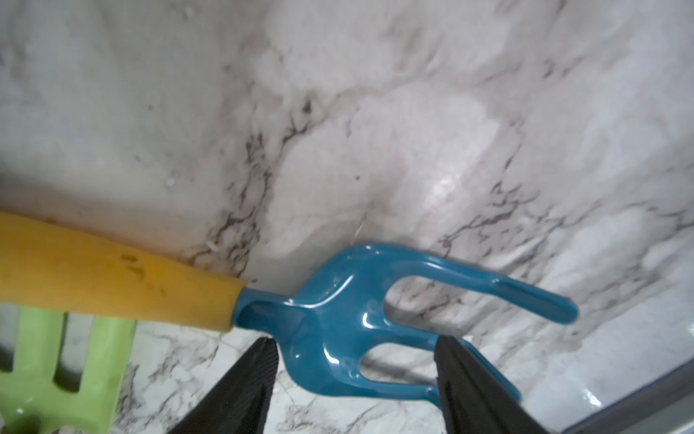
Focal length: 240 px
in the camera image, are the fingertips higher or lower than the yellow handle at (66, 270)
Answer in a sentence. In the camera image, the fingertips appear lower than the yellow handle at (66, 270).
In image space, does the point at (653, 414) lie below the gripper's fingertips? Yes.
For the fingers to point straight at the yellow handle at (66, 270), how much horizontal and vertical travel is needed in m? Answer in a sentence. Translate 0.091 meters left and 0.039 meters up.
